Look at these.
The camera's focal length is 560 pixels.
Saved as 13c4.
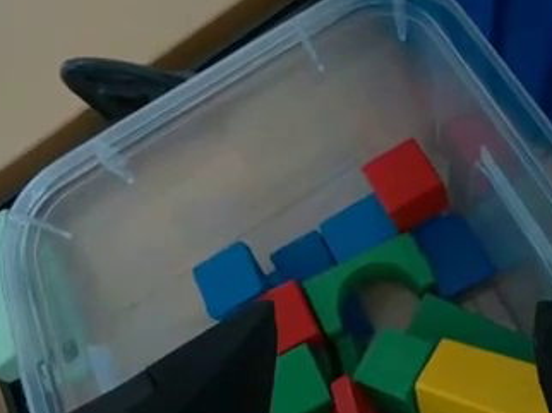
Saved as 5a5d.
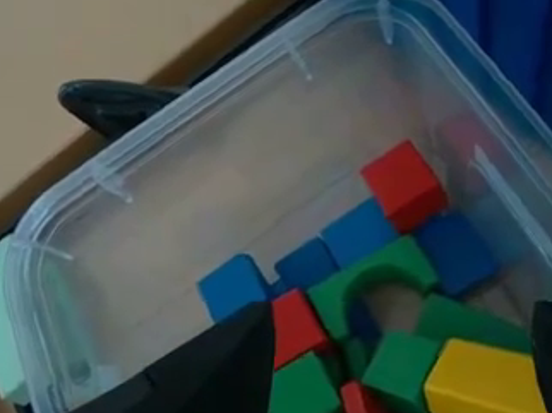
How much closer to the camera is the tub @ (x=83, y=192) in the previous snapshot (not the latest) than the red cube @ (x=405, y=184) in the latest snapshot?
6 cm
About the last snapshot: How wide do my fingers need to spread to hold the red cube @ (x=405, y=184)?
~3 cm
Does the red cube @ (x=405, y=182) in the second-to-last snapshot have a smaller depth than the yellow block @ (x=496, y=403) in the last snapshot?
no
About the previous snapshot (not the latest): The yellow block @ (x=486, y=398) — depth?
~22 cm
